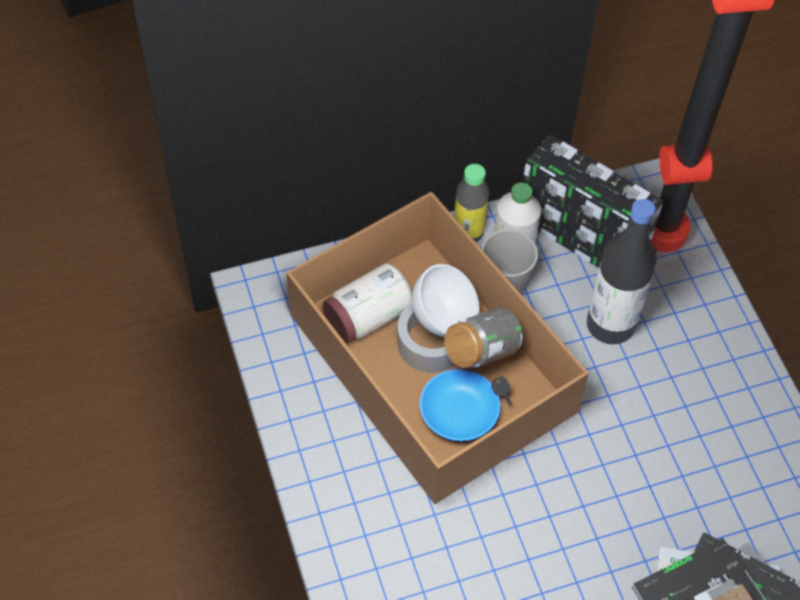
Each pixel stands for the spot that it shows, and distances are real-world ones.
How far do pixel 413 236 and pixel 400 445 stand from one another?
1.207 ft

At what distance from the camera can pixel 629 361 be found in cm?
210.3

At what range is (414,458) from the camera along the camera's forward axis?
1943 millimetres

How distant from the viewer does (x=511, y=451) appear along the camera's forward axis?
6.567 ft

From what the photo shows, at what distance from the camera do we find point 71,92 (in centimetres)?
320.5

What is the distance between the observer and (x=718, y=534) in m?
1.957

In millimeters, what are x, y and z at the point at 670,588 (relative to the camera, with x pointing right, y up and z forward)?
(358, -382, 1846)

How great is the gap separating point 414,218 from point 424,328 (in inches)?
6.66

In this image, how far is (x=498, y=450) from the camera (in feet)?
6.445

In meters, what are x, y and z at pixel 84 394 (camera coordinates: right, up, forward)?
(-0.630, -0.189, 2.789)

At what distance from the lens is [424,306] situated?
2.060 metres

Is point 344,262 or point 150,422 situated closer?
point 344,262

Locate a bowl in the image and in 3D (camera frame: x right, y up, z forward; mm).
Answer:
(443, 298), at (65, 2, 2084)

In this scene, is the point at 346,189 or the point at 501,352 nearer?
the point at 501,352

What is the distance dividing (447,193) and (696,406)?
914 mm

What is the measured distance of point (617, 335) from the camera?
2.095 m

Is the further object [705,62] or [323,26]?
[323,26]

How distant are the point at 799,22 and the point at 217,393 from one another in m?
1.679

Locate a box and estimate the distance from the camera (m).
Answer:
(581, 199), 2.091 m
